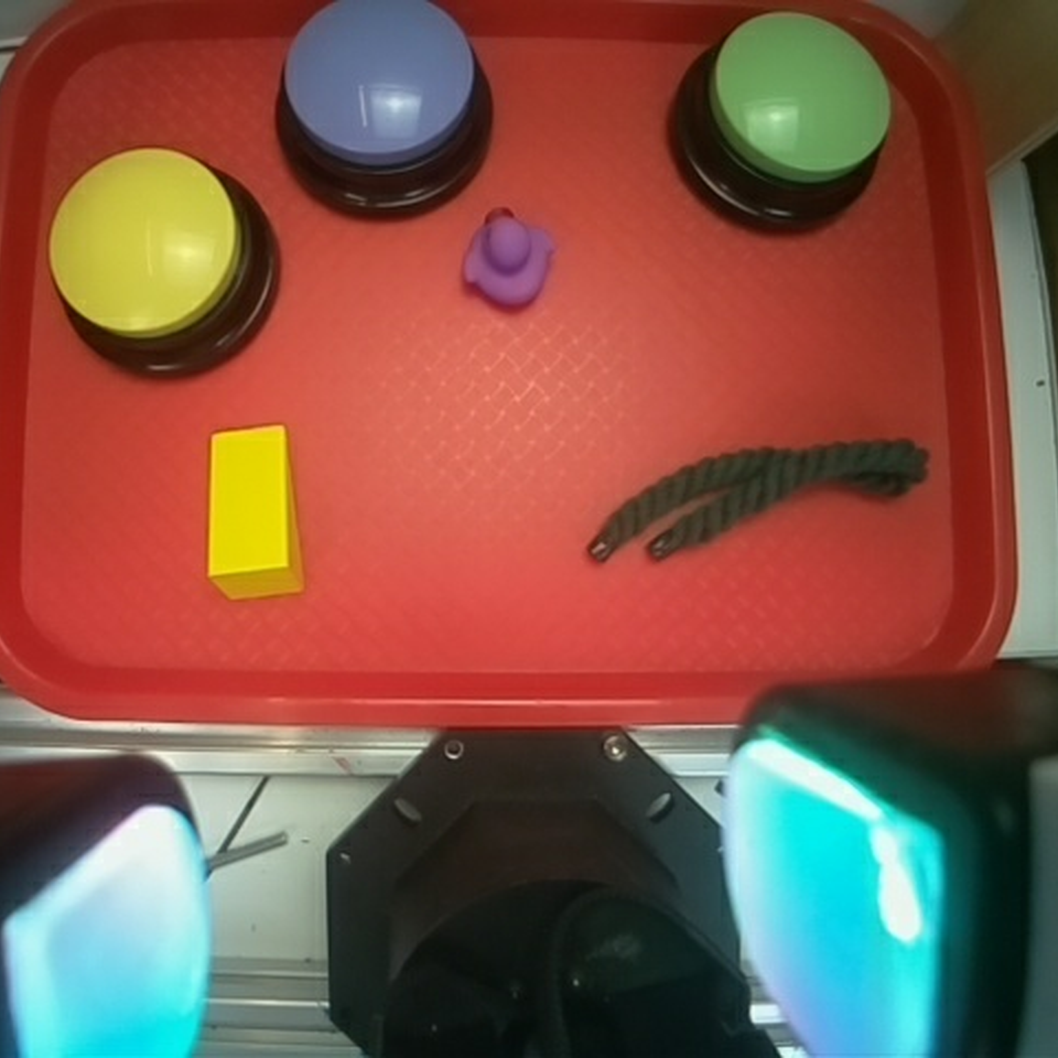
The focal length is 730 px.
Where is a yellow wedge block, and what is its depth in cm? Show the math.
Location: (256, 514)
Edges: (240, 430), (258, 597)
Size in pixels = sqrt((258 - 240)^2 + (597 - 430)^2) = 168 px
True size: about 6.2 cm
Depth = focal length * true size / size in pixels = 730 * 6.2 / 168 = 26.9 cm
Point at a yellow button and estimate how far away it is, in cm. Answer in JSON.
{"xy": [146, 245], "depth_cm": 24.7}
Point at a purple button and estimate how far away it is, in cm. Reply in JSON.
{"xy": [382, 91], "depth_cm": 25.5}
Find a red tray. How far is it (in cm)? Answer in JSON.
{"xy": [468, 640], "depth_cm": 27.9}
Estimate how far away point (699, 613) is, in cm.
28.2
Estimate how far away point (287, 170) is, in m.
0.286
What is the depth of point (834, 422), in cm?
29.0
